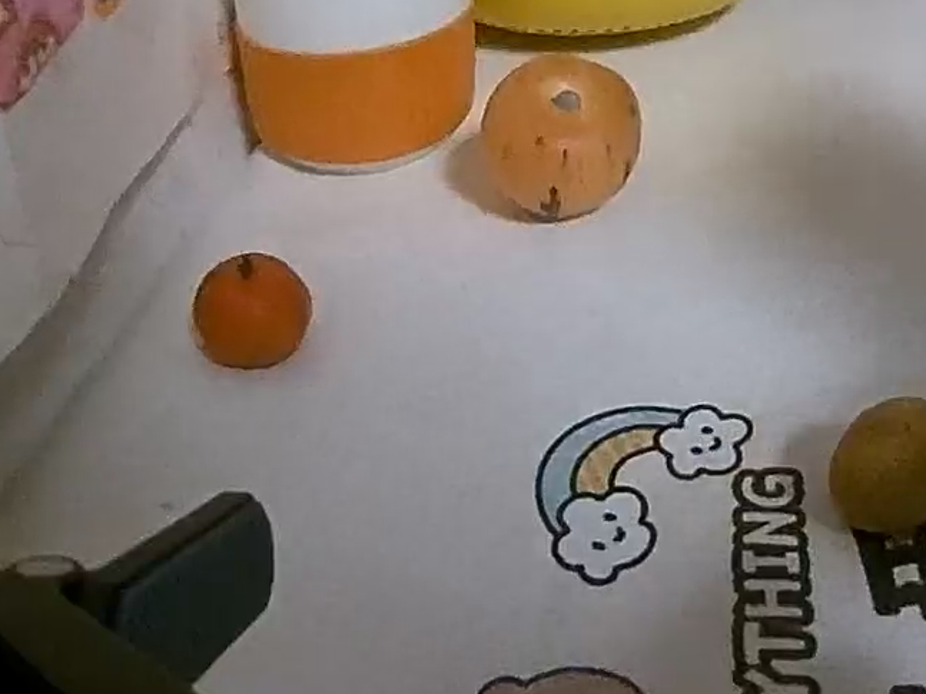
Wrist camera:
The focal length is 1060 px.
### To have a horizontal scan of the image reach the brown-yellow fruit located at column 899, row 465 only after the orange located at column 255, row 311, should it begin at the right or left edge?
left

### Suppose a robot drags the brown-yellow fruit located at column 899, row 465 a little to the left. Relative to the image, is that toward the centre or away from the centre?
toward the centre

### To slide the brown fruit located at column 566, row 116 toward the orange located at column 255, row 311, which way do I push it, left or right, from the camera's view?
left

### Would the brown-yellow fruit located at column 899, row 465 need a longer hook than the brown fruit located at column 566, row 116 to pull it in to the camera?
no

